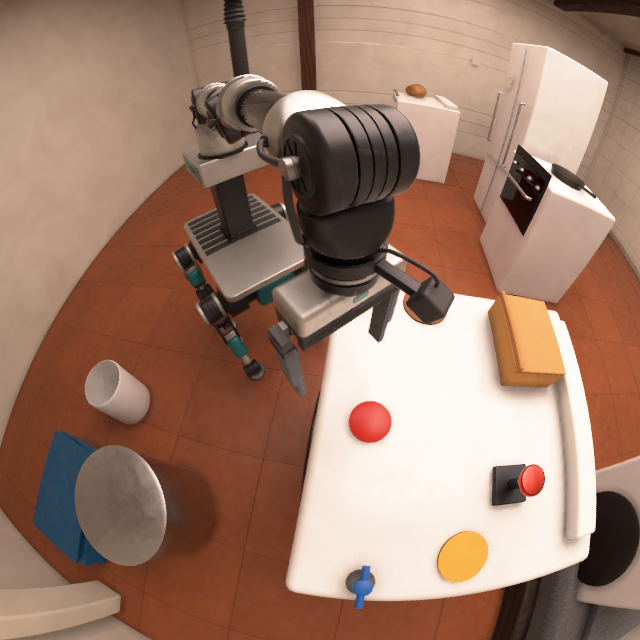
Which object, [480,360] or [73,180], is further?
[73,180]

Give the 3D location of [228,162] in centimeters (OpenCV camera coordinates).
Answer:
(-26.0, -44.7, 67.8)

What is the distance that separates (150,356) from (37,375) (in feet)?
3.972

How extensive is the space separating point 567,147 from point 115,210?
413.6cm

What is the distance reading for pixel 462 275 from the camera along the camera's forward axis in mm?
1777

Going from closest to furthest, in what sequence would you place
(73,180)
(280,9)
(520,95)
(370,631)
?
(370,631), (520,95), (73,180), (280,9)

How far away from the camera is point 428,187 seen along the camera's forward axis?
2508 millimetres

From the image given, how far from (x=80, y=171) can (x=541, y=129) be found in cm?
379.1

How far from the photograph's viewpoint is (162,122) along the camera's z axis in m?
2.469

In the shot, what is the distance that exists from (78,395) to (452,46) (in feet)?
16.535

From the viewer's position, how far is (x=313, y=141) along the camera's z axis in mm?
123

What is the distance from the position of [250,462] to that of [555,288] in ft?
7.295

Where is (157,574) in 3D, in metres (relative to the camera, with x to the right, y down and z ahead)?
(-0.772, 1.209, 0.766)

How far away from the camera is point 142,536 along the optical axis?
57.0 centimetres

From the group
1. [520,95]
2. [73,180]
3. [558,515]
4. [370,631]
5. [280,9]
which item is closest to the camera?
[558,515]

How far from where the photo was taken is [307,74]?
100.08 inches

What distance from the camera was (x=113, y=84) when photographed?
151.9 centimetres

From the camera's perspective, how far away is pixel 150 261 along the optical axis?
6.447 feet

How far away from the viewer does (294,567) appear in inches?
11.73

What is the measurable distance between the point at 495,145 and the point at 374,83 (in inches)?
75.68

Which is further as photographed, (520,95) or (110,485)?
(520,95)

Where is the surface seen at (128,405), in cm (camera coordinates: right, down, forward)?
(-95.3, 42.5, 111.9)

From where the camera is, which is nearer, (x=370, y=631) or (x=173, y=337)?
(x=370, y=631)
